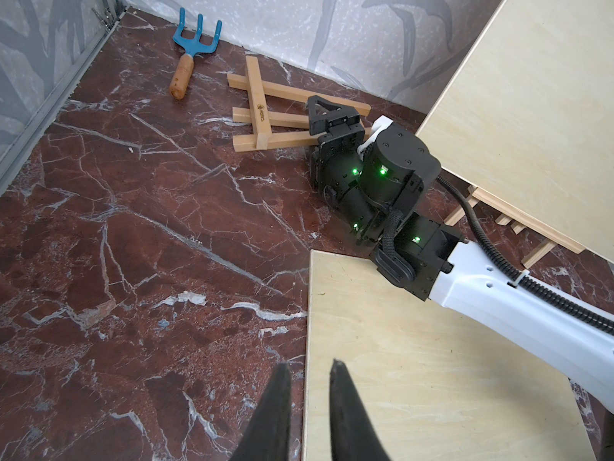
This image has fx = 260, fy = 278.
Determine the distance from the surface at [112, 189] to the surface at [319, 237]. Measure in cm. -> roughly 28 cm
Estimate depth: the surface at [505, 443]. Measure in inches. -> Looks like 13 in.
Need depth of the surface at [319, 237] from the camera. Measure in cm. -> The camera is 39 cm from the surface at [319, 237].
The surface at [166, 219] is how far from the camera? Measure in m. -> The camera is 0.34 m from the surface at [166, 219].
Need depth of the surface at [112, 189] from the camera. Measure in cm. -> Depth: 33 cm.
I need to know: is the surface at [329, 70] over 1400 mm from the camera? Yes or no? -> No
